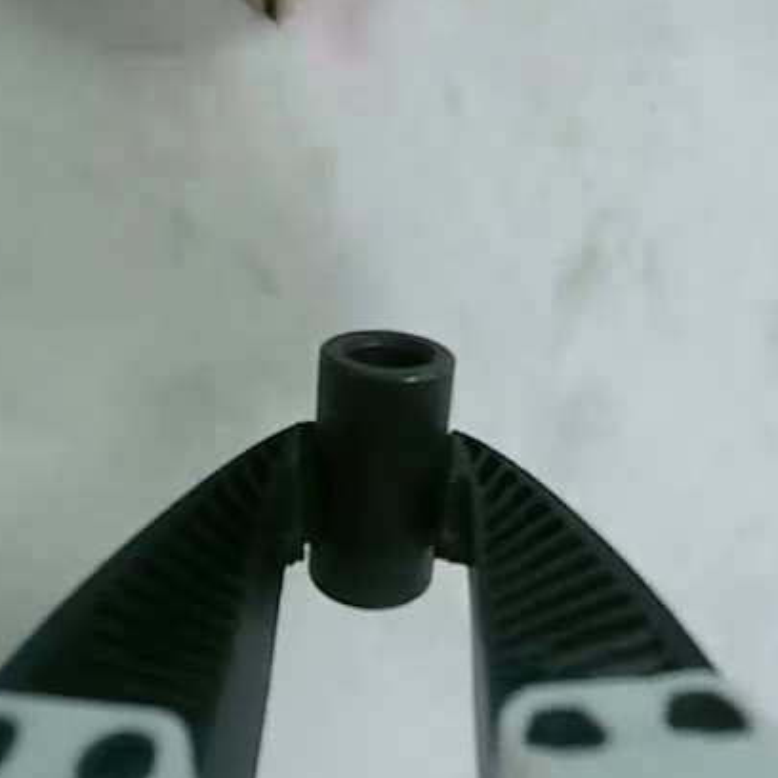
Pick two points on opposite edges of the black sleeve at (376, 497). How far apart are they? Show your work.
Physical size: about 4.3 cm
Edge pixels: (366, 609), (393, 332)
Size in the image = sqrt((393 - 366)^2 + (609 - 332)^2) = 278 px
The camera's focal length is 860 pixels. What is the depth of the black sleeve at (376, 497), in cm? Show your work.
Distance from the camera = focal length * physical size / size in the image = 860 * 4.3 / 278 = 13.3 cm
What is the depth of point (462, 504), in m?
0.122
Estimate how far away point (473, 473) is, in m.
0.121
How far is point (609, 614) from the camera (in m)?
0.093
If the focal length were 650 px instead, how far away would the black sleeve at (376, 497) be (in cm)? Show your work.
Distance from the camera = focal length * physical size / size in the image = 650 * 4.3 / 278 = 10.1 cm
